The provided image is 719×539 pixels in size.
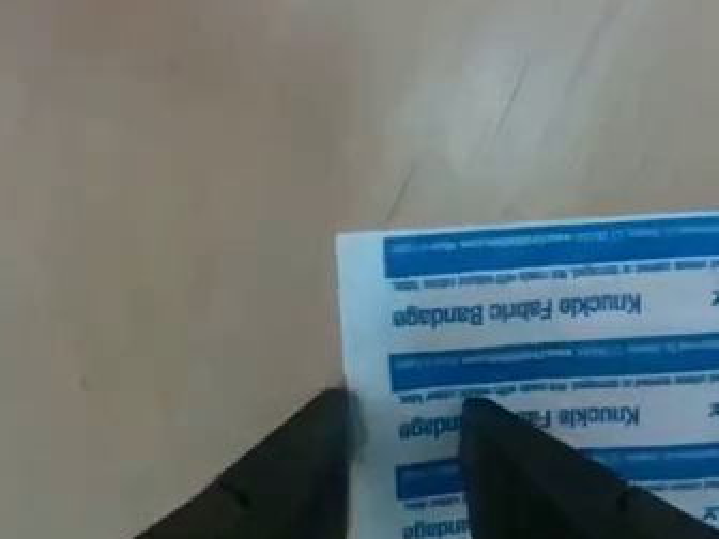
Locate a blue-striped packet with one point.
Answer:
(647,371)

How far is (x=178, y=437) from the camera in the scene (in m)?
0.083

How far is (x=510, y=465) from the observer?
0.255ft

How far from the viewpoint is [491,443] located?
3.09 inches

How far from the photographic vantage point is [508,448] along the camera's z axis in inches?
3.07

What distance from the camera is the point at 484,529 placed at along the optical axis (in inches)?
3.37
